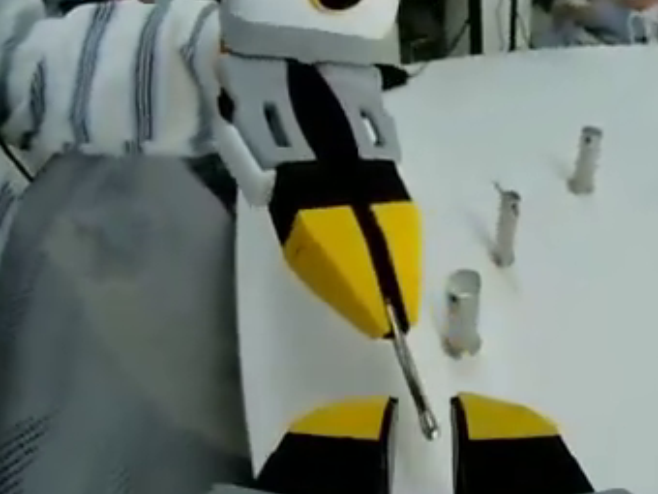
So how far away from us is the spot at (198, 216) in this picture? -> 0.362 metres
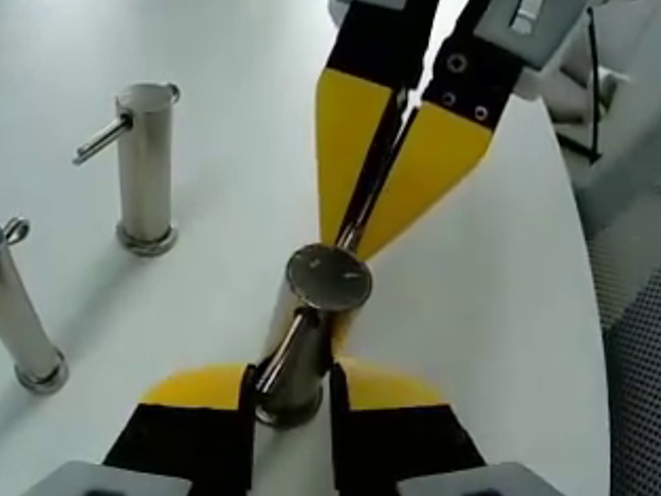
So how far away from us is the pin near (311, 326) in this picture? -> 0.099 metres
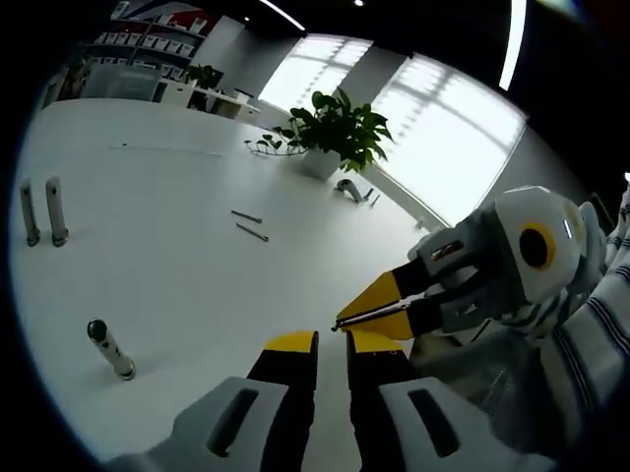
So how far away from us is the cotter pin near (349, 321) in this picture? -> 0.133 metres
